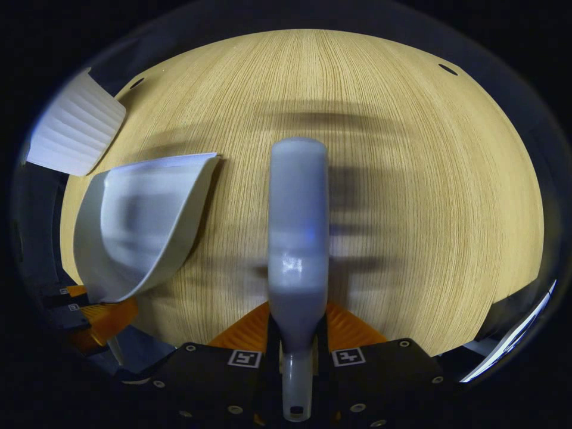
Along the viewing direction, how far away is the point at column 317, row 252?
~10.1cm.
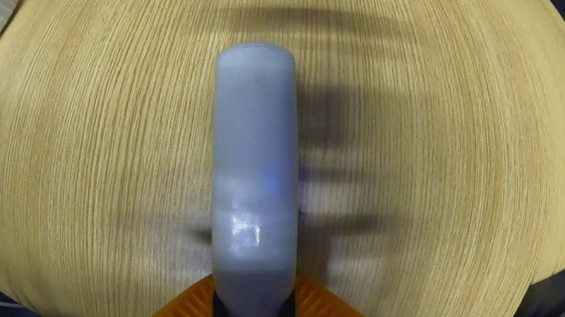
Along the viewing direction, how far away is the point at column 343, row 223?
~14.6cm.
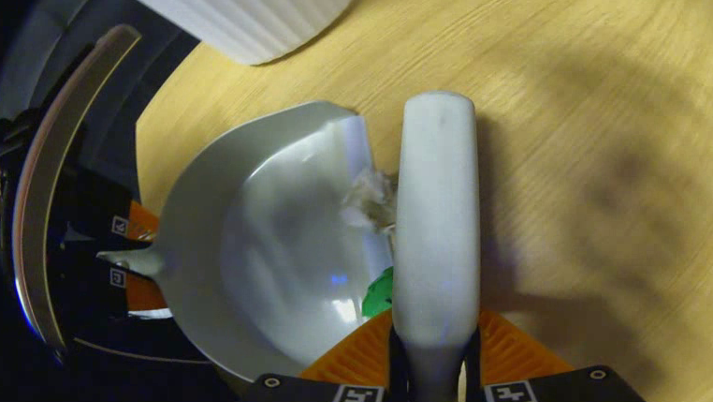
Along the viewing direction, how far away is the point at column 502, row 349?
~8.7cm.
